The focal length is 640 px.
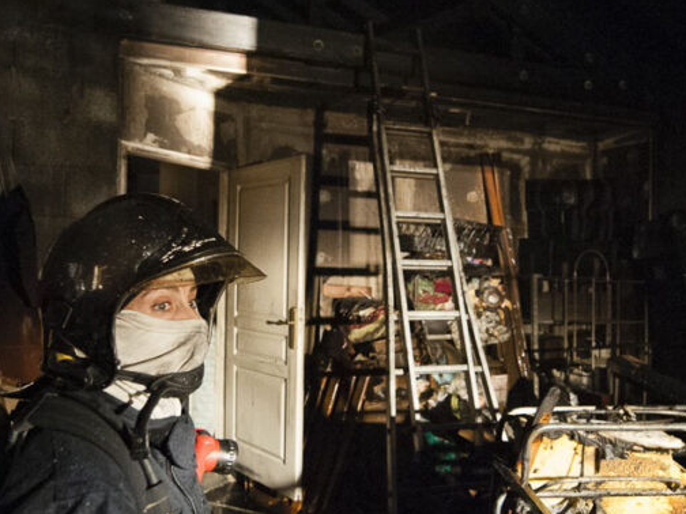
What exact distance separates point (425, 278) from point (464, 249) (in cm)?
52

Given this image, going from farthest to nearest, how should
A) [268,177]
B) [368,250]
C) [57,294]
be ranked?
[368,250]
[268,177]
[57,294]

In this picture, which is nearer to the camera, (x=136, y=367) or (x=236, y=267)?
(x=136, y=367)

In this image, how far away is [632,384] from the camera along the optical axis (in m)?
6.08

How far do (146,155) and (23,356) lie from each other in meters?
1.66

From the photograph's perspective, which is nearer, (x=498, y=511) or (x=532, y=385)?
(x=498, y=511)

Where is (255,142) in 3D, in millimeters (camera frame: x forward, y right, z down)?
(5978, -816, -1073)

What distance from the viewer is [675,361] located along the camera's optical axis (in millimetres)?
5935

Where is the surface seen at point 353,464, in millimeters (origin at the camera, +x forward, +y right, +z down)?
(5419, 90, 1763)

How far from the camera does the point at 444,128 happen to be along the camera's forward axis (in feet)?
21.3

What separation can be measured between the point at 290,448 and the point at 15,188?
8.47 feet

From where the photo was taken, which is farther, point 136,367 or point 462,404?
point 462,404

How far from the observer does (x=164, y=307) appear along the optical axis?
1.87 m

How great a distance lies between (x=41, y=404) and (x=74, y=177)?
3.08m

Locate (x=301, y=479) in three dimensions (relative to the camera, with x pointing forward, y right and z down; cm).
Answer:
(475, -31, 166)

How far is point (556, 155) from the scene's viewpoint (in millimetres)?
6950

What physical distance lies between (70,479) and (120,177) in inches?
132

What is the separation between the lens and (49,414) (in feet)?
4.93

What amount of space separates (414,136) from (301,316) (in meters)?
2.64

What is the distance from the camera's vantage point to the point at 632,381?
5.94 m

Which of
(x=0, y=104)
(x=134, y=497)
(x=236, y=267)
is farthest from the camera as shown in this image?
(x=0, y=104)

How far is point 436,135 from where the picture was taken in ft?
14.9

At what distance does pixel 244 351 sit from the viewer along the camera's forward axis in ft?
17.7
